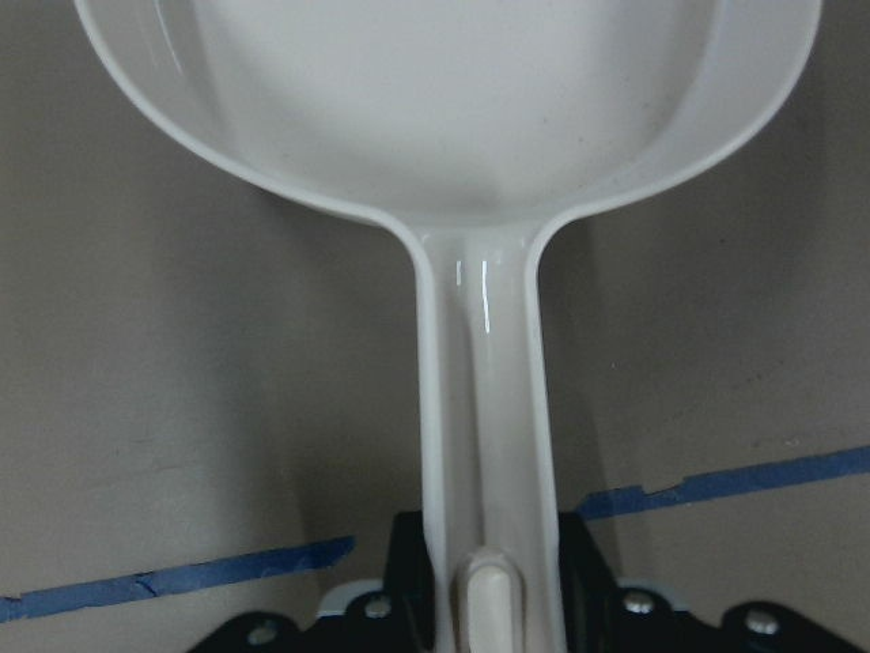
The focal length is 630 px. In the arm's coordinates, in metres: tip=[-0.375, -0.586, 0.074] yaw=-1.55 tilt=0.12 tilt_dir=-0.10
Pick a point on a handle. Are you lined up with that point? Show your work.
Handle: at (487, 459)
Spot straight below the gripper: (487, 555)
Offset right in the image ≈ 0.000 m
Offset up in the image ≈ 0.024 m
Image right, in the arm's axes = (cos(yaw), sin(yaw)) = (cos(-1.55), sin(-1.55)) = (0.021, -1.000)
Image up, in the arm's axes = (-sin(yaw), cos(yaw)) = (1.000, 0.021)
Move = offset right × image right + offset up × image up = 0.000 × (0.021, -1.000) + 0.024 × (1.000, 0.021) = (0.024, 0.001) m
New position = tip + move = (-0.375, -0.586) + (0.024, 0.001) = (-0.351, -0.585) m
Distance to move = √(0.024² + 0.001²) = 0.024 m
Lined up (within 0.02 m)? 0.024 ≥ 0.02, so no
